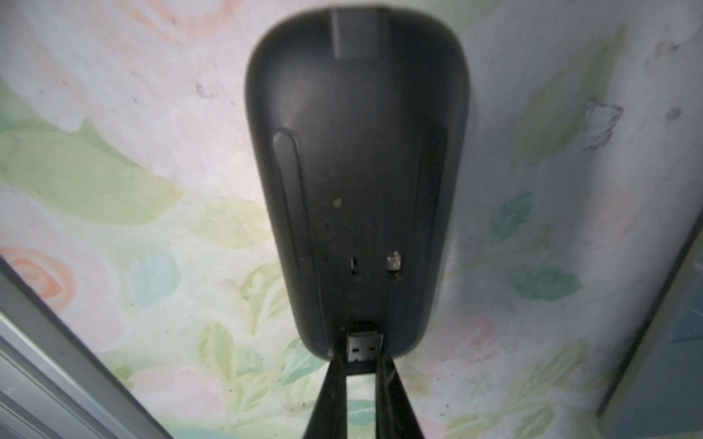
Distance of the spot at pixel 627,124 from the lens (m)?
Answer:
0.087m.
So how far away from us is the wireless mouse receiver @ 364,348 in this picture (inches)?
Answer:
3.7in.
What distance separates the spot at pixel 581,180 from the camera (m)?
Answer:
0.095m.
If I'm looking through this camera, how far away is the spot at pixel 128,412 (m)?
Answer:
0.143m.
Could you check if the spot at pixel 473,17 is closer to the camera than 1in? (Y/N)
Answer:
N.
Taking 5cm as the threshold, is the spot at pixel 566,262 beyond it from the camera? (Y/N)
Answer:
Y.
